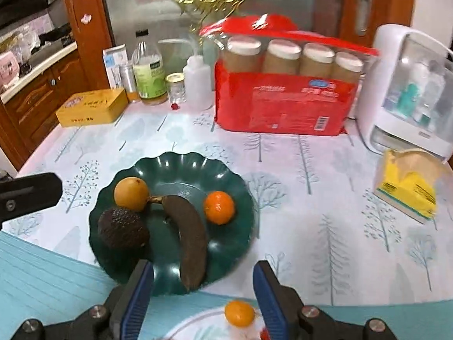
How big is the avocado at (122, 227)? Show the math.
Real size ≈ 5.3 cm
Edges: (121, 207), (125, 248)
Size in pixels = √((125 - 121)² + (248 - 207)²) = 41 px
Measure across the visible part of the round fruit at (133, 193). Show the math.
Real size ≈ 5.2 cm
Edges: (115, 187), (148, 198)
Size in pixels = √((148 - 115)² + (198 - 187)²) = 35 px
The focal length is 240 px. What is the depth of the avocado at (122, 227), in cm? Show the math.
Distance from the camera = focal length · real size / size in pixels = 240 · 5.3 / 41 = 31.0 cm
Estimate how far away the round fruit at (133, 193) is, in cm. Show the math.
Distance from the camera = focal length · real size / size in pixels = 240 · 5.2 / 35 = 35.7 cm
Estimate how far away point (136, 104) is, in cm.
57.0
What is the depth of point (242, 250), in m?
0.288
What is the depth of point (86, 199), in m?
0.384
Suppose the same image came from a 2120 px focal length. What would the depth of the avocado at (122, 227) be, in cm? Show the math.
Distance from the camera = focal length · real size / size in pixels = 2120 · 5.3 / 41 = 274.0 cm
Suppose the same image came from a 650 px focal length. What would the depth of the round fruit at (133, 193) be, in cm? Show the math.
Distance from the camera = focal length · real size / size in pixels = 650 · 5.2 / 35 = 96.6 cm
